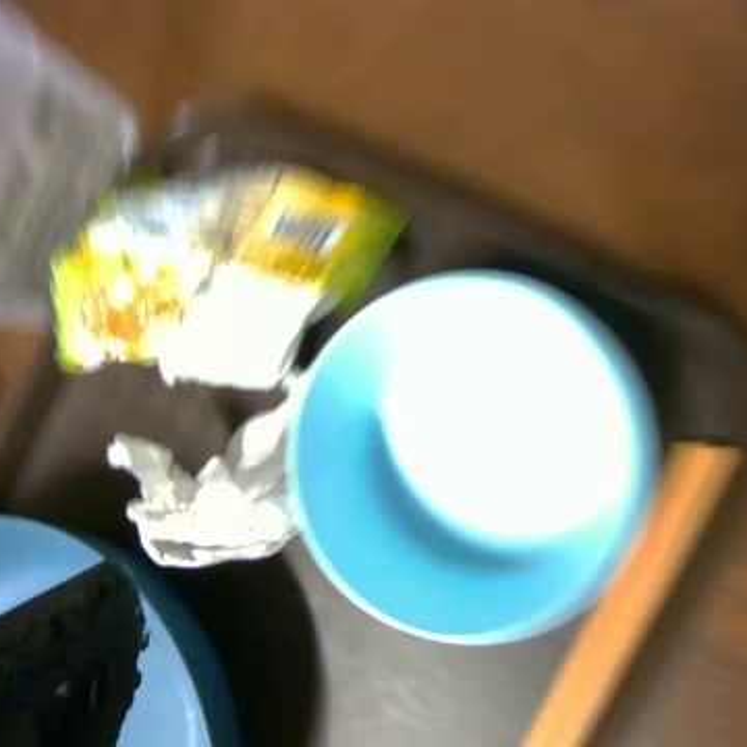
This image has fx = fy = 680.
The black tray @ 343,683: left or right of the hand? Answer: left
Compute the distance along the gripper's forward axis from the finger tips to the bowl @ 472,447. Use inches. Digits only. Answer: 6
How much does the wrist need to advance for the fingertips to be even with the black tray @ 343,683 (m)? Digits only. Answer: 0.12
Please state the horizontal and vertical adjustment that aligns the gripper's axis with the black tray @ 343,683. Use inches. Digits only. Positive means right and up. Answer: (-2, -6)
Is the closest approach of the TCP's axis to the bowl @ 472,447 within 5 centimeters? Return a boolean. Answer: false
